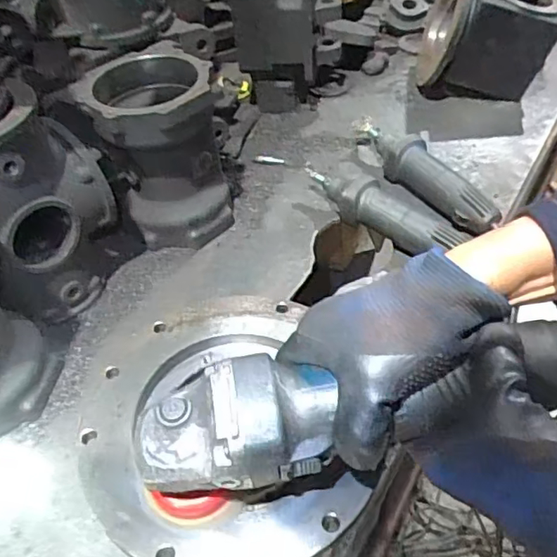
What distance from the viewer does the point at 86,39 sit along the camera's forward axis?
2.634ft

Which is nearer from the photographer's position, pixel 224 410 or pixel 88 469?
pixel 224 410

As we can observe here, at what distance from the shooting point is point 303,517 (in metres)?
0.378

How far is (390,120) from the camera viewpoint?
1.011m

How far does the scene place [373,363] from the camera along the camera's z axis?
295 millimetres

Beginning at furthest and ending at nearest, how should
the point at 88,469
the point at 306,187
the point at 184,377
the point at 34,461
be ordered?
1. the point at 306,187
2. the point at 34,461
3. the point at 184,377
4. the point at 88,469

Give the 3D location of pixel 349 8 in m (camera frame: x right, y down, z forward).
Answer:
(0.154, -0.582, 1.204)

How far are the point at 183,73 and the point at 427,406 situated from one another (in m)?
0.639

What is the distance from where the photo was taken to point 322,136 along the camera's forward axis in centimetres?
98.0

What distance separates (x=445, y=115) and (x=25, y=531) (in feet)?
2.922

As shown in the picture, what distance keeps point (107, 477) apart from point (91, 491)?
0.013 metres

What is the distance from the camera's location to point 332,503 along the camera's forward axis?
382mm

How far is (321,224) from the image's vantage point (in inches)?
33.41

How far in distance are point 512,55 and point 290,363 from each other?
2.651 ft

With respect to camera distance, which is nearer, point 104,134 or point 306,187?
point 104,134

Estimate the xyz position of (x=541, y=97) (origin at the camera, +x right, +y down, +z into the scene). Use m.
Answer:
(0.476, -0.328, 1.011)

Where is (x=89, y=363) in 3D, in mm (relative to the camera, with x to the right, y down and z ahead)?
(-236, 107, 700)

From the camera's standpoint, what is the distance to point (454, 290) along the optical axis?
29.8 cm

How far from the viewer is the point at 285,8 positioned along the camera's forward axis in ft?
2.976

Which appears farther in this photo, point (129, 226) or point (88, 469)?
point (129, 226)

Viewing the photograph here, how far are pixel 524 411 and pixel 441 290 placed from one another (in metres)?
0.073

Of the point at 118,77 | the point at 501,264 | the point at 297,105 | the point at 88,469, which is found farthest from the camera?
the point at 297,105

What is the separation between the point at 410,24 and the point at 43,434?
1039 millimetres
